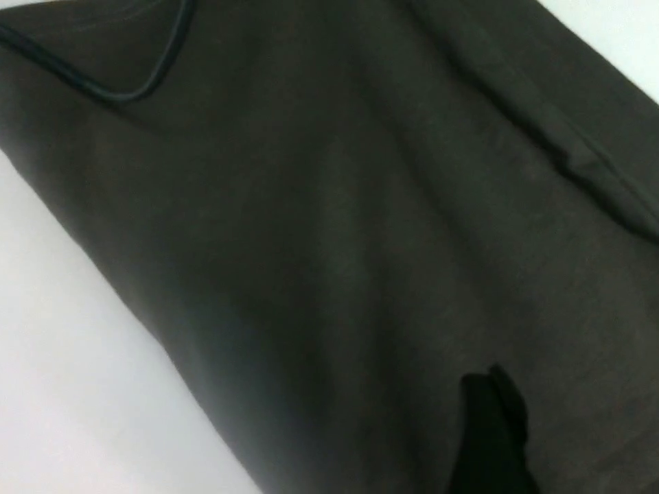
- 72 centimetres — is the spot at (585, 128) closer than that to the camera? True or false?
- true
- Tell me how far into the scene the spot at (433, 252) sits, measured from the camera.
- Roughly 31.4 centimetres from the viewpoint.
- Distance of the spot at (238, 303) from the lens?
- Approximately 30.8 centimetres.
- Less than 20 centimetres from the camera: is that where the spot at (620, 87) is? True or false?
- false
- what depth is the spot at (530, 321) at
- I'd say 30.1 centimetres.
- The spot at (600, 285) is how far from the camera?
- 30.4 centimetres from the camera.
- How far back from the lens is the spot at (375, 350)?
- I'd say 30.4 centimetres.
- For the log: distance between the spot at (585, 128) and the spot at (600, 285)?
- 8.2 centimetres or so.
